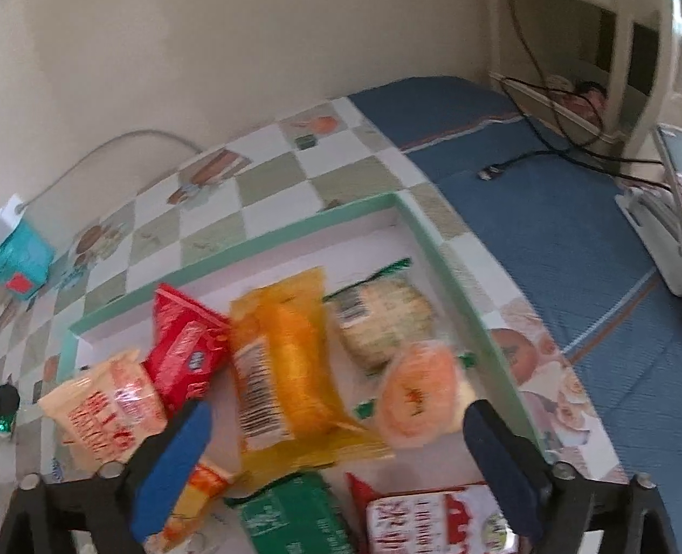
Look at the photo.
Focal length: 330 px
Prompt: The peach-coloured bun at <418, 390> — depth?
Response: 13.2 centimetres

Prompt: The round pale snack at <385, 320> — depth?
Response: 17.2 centimetres

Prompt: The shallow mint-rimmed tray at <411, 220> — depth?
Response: 21.2 centimetres

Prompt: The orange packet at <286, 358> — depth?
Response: 14.5 centimetres

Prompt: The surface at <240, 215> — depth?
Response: 28.7 centimetres

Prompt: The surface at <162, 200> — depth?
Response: 33.9 centimetres

